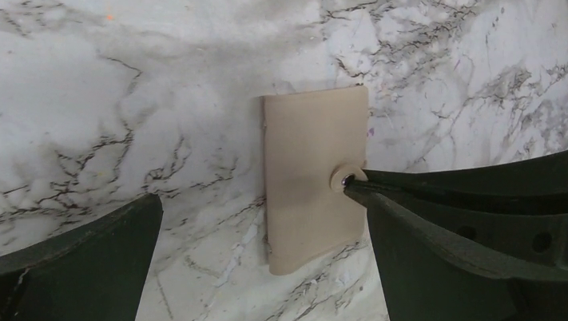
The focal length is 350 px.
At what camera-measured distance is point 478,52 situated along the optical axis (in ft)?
0.998

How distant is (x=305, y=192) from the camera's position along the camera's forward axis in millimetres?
212

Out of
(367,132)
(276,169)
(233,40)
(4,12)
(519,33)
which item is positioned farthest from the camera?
(519,33)

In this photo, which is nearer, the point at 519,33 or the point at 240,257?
the point at 240,257

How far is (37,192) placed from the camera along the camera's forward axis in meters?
0.136

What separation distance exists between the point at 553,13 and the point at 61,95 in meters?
0.472

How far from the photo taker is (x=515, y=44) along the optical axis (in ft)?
1.119

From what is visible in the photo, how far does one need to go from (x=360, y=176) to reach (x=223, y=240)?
89 mm

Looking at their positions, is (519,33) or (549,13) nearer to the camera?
(519,33)

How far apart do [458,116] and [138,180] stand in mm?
269

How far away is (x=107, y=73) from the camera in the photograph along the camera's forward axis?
143 millimetres

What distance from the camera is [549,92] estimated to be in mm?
412

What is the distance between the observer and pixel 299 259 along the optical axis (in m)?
0.222

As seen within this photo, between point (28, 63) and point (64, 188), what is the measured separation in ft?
0.165

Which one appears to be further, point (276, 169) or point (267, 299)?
point (267, 299)

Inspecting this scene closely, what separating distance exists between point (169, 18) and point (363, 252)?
207 millimetres

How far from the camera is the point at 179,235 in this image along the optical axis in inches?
6.91

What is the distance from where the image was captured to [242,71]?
0.584 ft

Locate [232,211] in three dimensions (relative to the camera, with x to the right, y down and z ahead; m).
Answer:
(-0.028, 0.028, 0.191)

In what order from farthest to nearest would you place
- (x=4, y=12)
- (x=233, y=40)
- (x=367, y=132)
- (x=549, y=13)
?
(x=549, y=13)
(x=367, y=132)
(x=233, y=40)
(x=4, y=12)

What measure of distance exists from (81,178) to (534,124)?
46.1cm

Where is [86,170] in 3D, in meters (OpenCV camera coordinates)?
(-0.084, 0.004, 0.145)

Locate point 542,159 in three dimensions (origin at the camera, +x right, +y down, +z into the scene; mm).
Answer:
(104, 0, 139)
